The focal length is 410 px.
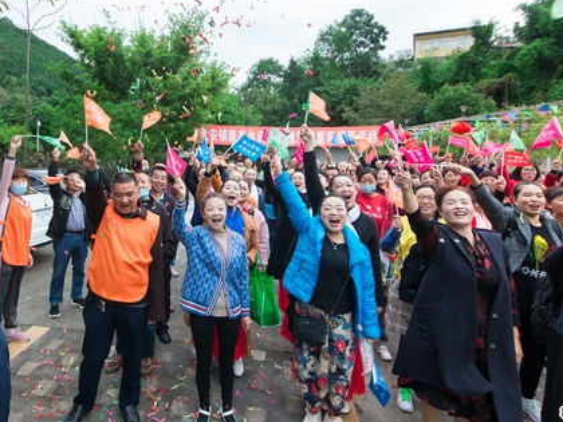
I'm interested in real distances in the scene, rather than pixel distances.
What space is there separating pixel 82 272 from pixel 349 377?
4030 millimetres

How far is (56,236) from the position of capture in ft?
16.7

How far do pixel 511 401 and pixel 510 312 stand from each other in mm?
566

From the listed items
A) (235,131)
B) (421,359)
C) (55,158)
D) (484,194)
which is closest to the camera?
(421,359)

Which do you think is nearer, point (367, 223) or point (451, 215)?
point (451, 215)

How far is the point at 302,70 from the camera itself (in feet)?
136

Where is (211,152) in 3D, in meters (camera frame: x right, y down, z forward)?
(-0.84, -0.70, 4.79)

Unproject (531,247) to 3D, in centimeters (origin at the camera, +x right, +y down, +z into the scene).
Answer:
(207, 30, 350)

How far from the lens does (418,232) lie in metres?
2.81

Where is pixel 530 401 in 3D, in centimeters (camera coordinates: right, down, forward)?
(212, 163, 362)

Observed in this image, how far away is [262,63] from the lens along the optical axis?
1992 inches

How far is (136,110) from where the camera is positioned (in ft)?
44.2

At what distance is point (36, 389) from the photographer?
351 cm

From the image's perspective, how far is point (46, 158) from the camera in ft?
59.9

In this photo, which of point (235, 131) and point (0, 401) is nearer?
point (0, 401)

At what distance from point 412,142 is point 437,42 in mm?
53168

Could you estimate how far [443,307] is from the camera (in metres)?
2.73

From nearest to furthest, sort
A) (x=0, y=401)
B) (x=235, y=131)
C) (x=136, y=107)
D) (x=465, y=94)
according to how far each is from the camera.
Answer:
(x=0, y=401), (x=136, y=107), (x=235, y=131), (x=465, y=94)

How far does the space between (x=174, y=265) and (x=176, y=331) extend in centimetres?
286

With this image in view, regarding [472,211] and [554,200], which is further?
[554,200]

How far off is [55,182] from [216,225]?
2906 millimetres

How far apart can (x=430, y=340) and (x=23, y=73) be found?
63163mm
